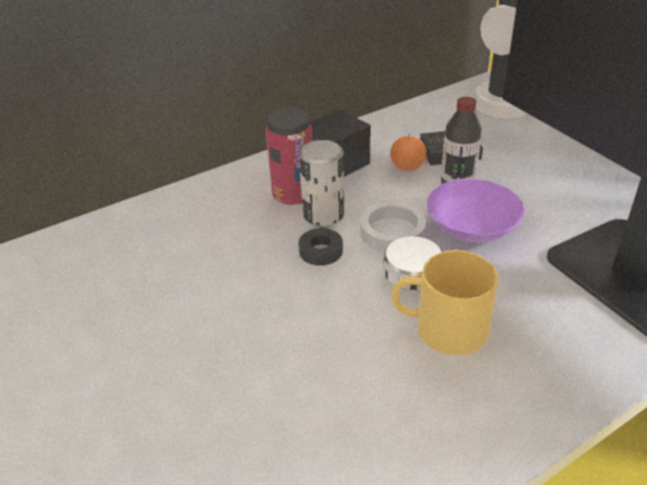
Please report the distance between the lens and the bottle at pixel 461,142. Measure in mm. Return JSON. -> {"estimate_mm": 1050}
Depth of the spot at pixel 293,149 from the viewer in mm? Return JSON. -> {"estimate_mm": 1020}
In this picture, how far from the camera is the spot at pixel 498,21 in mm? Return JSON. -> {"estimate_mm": 1197}
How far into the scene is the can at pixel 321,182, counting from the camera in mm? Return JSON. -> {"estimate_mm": 987}
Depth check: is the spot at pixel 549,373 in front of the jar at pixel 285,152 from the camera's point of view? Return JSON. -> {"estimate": true}
